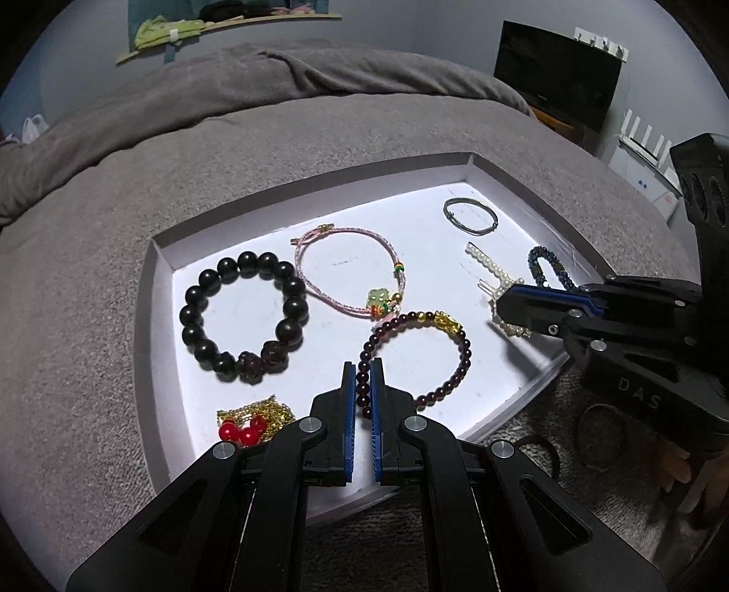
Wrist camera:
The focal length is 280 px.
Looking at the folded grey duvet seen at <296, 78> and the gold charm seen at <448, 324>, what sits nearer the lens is the gold charm.
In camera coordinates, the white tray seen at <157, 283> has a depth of 14.7cm.
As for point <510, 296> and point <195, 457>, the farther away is point <510, 296>.
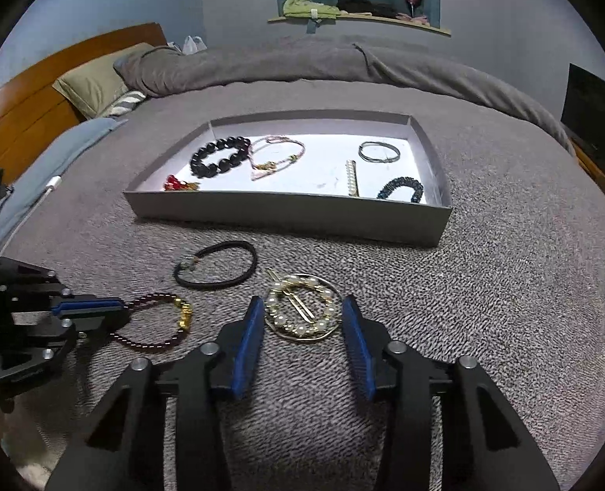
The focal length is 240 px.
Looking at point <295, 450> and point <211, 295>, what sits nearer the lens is point <295, 450>.
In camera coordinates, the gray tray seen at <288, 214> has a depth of 16.3cm.
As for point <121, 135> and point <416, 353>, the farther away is point <121, 135>.
